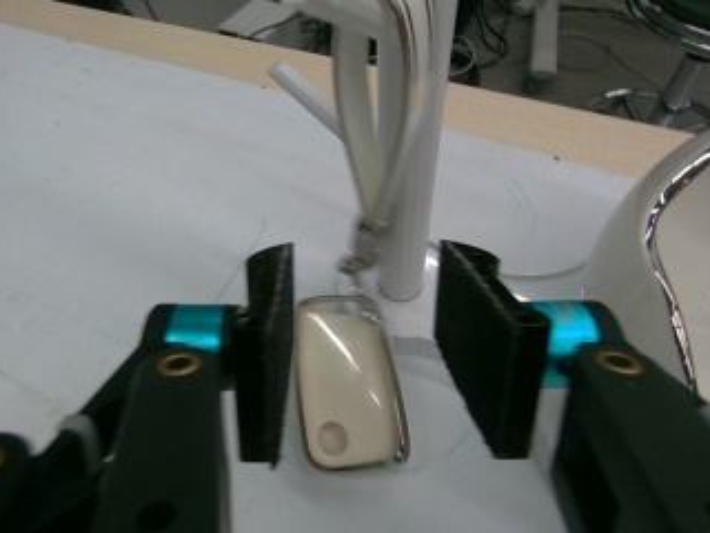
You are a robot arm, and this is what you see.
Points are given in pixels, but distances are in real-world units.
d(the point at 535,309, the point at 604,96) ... 1688 millimetres.
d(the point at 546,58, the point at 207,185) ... 1624 millimetres.
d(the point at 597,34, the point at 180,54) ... 1818 millimetres.
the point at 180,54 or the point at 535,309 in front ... The point at 535,309.
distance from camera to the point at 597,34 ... 1758 millimetres.
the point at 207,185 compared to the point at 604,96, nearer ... The point at 207,185.
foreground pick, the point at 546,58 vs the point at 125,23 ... The point at 125,23.
